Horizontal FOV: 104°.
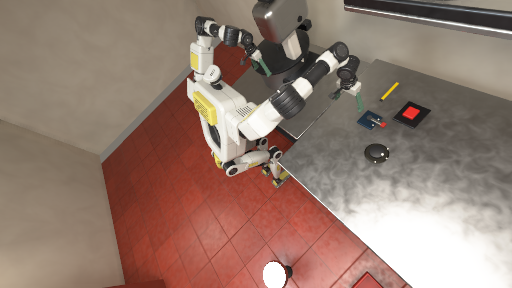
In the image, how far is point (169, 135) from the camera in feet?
11.00

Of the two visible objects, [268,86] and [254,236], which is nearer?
[268,86]

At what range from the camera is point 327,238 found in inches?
68.99

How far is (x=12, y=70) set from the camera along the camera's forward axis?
2.75 metres

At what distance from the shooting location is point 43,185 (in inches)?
104.07

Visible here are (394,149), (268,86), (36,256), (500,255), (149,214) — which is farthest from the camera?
(149,214)

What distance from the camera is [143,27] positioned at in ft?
10.94

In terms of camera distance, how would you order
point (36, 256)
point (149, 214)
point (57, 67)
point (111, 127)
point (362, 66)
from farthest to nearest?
point (111, 127), point (57, 67), point (149, 214), point (36, 256), point (362, 66)

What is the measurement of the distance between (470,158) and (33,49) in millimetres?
4631

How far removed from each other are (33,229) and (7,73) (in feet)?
7.26

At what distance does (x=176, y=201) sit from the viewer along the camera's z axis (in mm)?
2667

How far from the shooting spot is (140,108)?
13.202ft

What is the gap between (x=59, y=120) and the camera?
3.36 metres

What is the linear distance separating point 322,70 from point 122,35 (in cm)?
375.6

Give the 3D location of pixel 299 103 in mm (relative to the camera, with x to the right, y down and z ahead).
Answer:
(155, -144, 711)

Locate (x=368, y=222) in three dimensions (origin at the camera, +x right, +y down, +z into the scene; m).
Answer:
(0.523, 0.365, 0.930)

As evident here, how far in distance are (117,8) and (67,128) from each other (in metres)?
2.19

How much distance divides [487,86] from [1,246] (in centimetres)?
392.2

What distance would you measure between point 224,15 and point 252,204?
9.093ft

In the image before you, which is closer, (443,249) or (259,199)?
(443,249)

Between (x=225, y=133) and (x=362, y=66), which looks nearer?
(x=225, y=133)

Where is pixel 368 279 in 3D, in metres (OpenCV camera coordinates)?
(0.854, 1.028, 1.517)

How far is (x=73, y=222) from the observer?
2.56 meters
